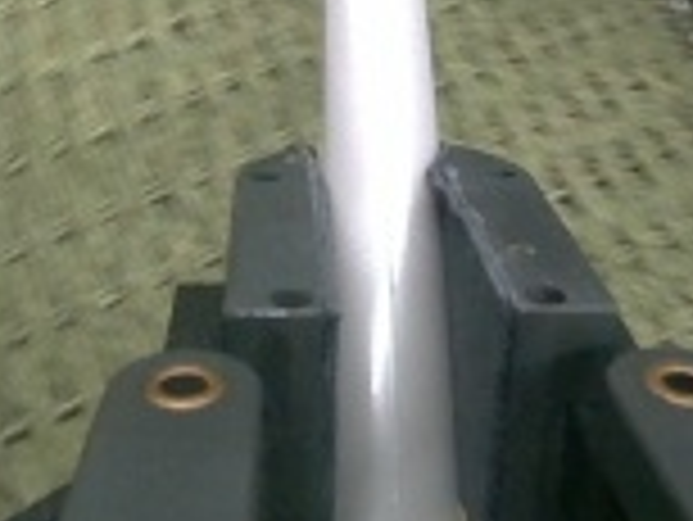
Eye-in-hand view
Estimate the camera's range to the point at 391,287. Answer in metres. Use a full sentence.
In this image, the depth of the point at 391,287 is roughly 0.104 metres.
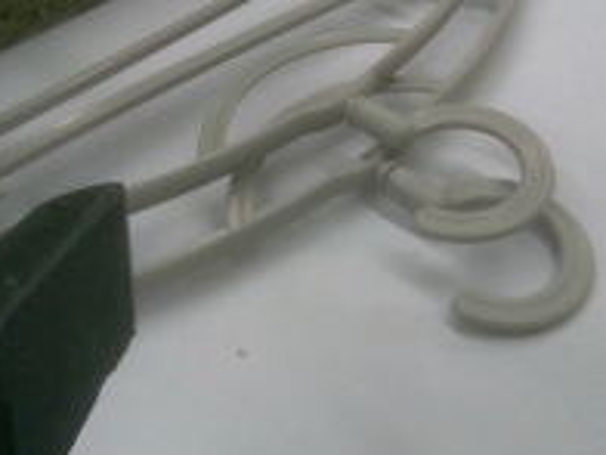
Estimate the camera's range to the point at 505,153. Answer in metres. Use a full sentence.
In this image, the depth of the point at 505,153 is roughly 0.274 metres.
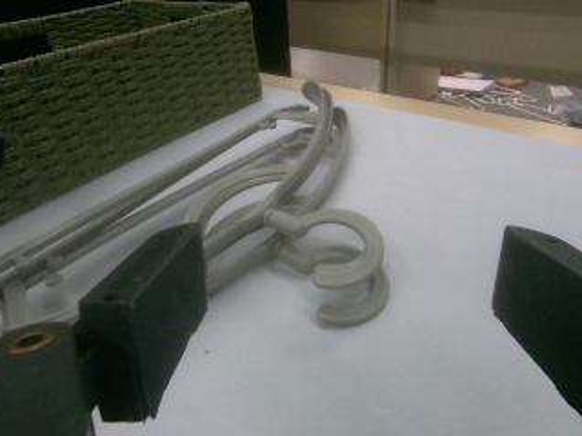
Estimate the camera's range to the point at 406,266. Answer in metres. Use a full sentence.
In this image, the depth of the point at 406,266 is roughly 0.273 metres.
